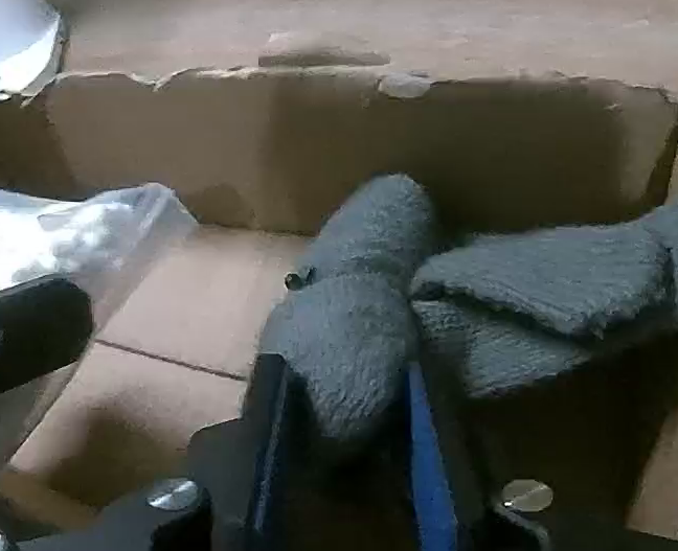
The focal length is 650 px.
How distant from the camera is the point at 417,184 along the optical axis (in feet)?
0.550

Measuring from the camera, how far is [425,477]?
3.73 inches

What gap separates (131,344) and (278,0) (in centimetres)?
21.5

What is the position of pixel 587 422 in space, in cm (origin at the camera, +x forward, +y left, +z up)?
(16.0, -6.5, -4.0)

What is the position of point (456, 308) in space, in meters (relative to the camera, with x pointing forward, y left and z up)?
(0.133, -0.024, -0.007)

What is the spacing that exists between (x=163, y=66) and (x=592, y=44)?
8.42 inches

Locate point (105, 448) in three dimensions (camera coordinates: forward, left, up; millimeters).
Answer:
(191, 74, -56)

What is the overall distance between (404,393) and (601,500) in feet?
0.227

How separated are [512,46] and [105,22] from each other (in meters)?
0.255

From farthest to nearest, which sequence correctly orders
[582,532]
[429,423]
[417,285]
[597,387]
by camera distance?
[597,387], [417,285], [429,423], [582,532]

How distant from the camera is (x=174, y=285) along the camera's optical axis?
221 millimetres

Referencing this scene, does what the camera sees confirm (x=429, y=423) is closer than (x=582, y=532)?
No

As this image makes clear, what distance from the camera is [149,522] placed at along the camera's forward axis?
76 mm

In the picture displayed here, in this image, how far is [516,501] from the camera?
8.2 cm

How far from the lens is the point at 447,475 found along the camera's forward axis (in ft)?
0.289

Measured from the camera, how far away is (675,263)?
0.354 ft

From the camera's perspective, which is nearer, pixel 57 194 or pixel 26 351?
pixel 26 351

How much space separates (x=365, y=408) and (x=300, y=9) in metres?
0.263

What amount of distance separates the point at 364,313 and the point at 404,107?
2.40 inches

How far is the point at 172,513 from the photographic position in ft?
0.256

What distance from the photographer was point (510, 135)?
158 millimetres

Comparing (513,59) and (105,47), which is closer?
(513,59)

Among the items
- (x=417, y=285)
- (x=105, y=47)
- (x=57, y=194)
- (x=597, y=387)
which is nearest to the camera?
(x=417, y=285)
